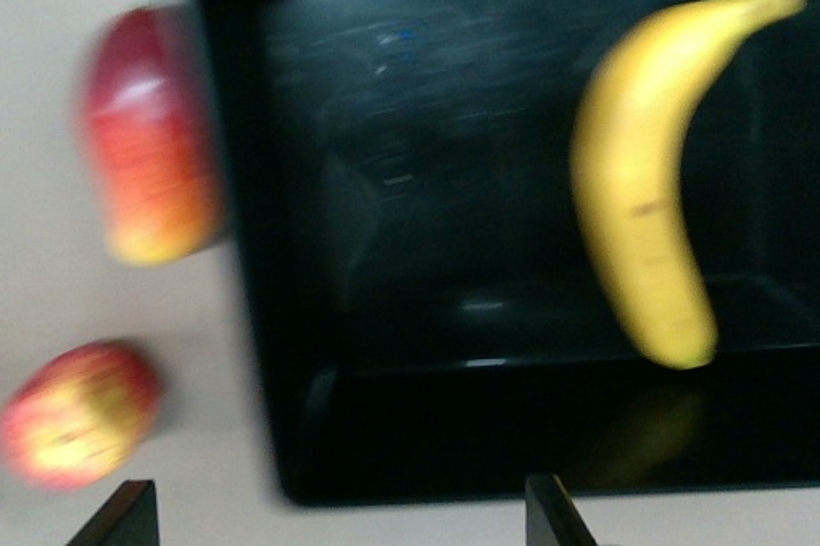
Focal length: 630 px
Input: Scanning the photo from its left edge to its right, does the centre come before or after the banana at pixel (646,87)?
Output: before
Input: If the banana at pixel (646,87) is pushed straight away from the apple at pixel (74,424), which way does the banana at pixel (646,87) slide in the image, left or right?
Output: right
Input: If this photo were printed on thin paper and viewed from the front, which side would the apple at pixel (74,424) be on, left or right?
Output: left
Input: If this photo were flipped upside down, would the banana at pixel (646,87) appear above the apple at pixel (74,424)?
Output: no
